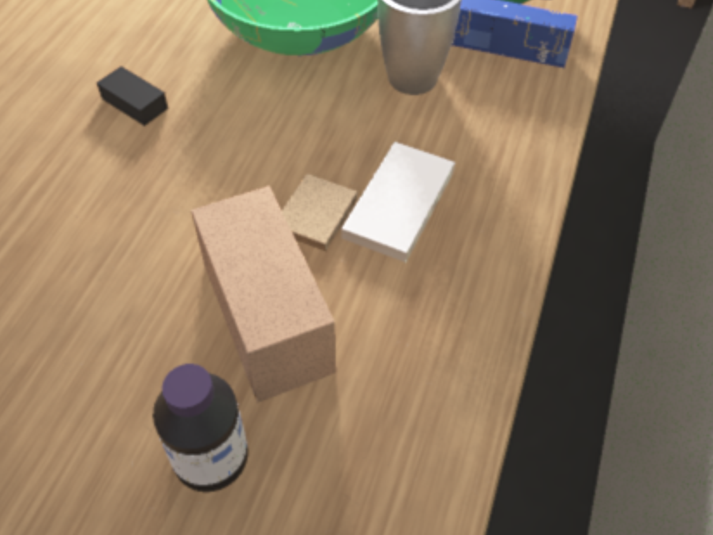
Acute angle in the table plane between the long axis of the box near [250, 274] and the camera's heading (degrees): 24 deg
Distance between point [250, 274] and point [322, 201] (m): 0.148 m
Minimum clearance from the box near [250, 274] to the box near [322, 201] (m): 0.009 m
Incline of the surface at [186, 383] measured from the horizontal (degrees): 0 deg
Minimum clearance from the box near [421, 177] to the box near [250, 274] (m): 0.055 m
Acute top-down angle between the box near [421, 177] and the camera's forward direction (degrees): 24 deg
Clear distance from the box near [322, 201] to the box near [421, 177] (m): 0.007 m
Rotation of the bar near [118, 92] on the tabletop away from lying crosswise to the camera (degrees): 38 deg
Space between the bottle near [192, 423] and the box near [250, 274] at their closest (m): 0.024 m
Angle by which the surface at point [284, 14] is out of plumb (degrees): 90 deg
